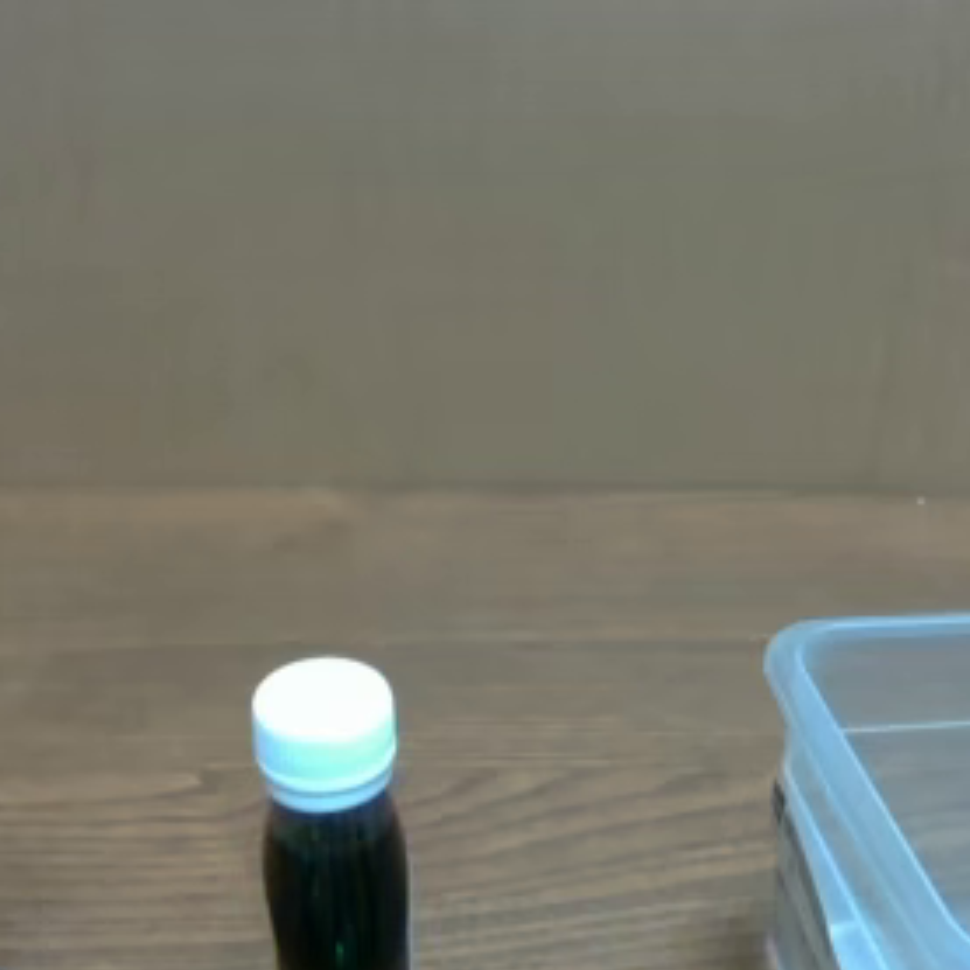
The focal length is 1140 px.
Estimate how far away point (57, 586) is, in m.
0.509
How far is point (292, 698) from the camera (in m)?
0.239
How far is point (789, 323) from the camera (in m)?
0.593
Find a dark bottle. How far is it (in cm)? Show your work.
Location: (323, 712)
Opposite edges: (269, 894), (408, 882)
Size in the image = √((408 − 269)² + (894 − 882)²) = 140 px
Physical size ≈ 3.0 cm
Depth = focal length × physical size ÷ size in the image = 1140 × 3.0 ÷ 140 = 24.4 cm
